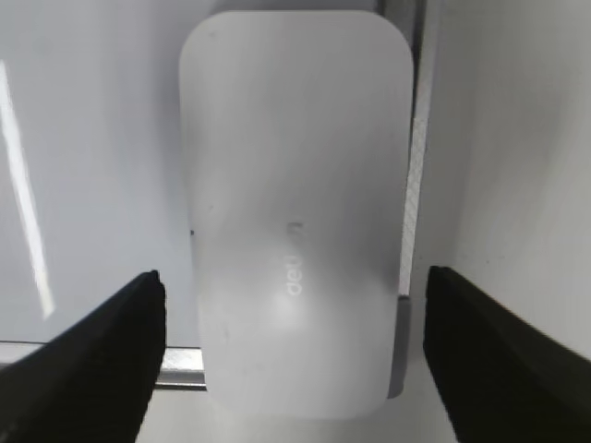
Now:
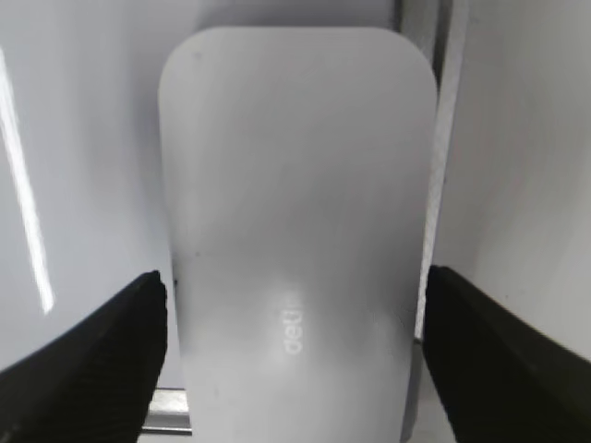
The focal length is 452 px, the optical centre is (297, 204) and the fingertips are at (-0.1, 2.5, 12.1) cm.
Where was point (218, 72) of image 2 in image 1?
[231, 47]
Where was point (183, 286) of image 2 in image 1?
[198, 235]
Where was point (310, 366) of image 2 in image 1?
[310, 312]
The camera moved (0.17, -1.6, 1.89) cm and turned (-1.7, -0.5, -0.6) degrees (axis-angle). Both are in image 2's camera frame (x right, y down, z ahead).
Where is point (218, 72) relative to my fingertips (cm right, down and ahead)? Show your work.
Match in image 1: (231, 47)
Lens distortion: small
Corrected for the turn = (231, 47) rotated by (1.7, 0.5, 0.6) degrees = (236, 31)
Shift in y = 31 - 72 = -41 px
Pixels from centre = 31 - 204 = -173 px
Depth = (focal length * move down - pixels from centre * move ahead) / shift = (452 * (-1.6) - (-173) * 1.89) / (-41) = (-723.2 - (-326.97)) / (-41) = -396.23 / (-41) = 9.7 cm
Right of the camera = (x - centre x) * depth / focal length = (218 - 297) * 9.7 / 452 = -1.7 cm
Down from the camera = (y - centre y) * depth / focal length = (72 - 204) * 9.7 / 452 = -2.8 cm
Offset = (right, down, depth) - fingertips = (-1.7, -2.8, 9.7) - (-0.1, 2.5, 12.1) = (-1.6, -5.3, -2.4) cm
Between the fingers? no
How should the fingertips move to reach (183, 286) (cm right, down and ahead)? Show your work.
Match in image 1: (198, 235)
Lens distortion: small
Corrected for the turn = (198, 235) rotated by (1.7, 0.5, 0.6) degrees = (202, 220)
Shift in y = 220 - 286 = -66 px
Pixels from centre = 220 - 204 = 16 px
Depth = (focal length * move down - pixels from centre * move ahead) / shift = (452 * (-1.6) - 16 * 1.89) / (-66) = (-723.2 - 30.24) / (-66) = -753.44 / (-66) = 11.4 cm
Right of the camera = (x - centre x) * depth / focal length = (183 - 297) * 11.4 / 452 = -2.9 cm
Down from the camera = (y - centre y) * depth / focal length = (286 - 204) * 11.4 / 452 = 2.1 cm
Offset = (right, down, depth) - fingertips = (-2.9, 2.1, 11.4) - (-0.1, 2.5, 12.1) = (-2.8, -0.4, -0.7) cm
Between the fingers? maybe
